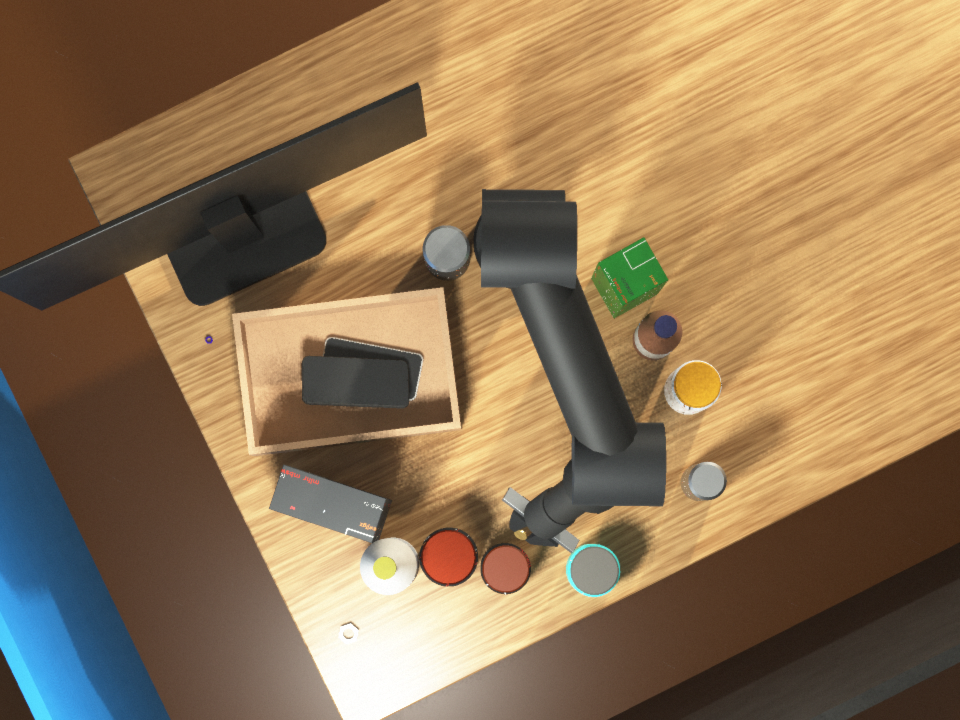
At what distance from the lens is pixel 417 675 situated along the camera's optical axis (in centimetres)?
332.0

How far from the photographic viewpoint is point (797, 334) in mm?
3354

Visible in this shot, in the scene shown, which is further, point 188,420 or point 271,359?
point 188,420

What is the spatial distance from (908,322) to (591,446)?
70.6cm

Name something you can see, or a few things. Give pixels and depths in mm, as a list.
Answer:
- monitor (233, 208): 3085 mm
- can (446, 252): 3240 mm

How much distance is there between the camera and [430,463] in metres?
3.341

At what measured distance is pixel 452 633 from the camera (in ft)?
10.906

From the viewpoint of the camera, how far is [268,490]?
131.43 inches

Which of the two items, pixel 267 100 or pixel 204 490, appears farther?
pixel 204 490

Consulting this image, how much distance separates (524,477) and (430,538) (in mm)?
204

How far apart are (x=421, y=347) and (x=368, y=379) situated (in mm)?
96

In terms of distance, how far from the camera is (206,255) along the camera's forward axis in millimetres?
3352

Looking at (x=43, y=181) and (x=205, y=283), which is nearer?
(x=205, y=283)

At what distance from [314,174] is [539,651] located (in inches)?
44.58

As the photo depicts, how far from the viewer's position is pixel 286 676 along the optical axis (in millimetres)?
3974

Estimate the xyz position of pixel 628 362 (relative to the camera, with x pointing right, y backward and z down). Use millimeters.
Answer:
(214, -3351, 4)

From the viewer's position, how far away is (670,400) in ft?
10.788

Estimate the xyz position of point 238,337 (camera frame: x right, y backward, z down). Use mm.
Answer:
(-340, -3279, -32)
